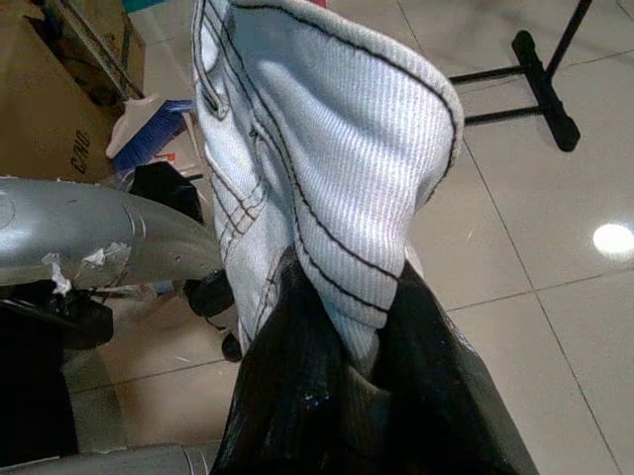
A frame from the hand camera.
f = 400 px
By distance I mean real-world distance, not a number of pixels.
The direct distance between pixel 610,65 and pixel 45,25 works out to 139.3 cm.
Between pixel 234,162 and pixel 178,327, the one more in the foreground is pixel 234,162.
From where the picture was taken, pixel 580,448 is about 70.2 cm away.
Of the two, pixel 241,228 and pixel 615,49, the one nearest the camera is pixel 241,228.
In this image, the depth of pixel 610,65 is roughly 101.6 cm.
Looking through the camera, pixel 45,25 is about 92.9 cm away.
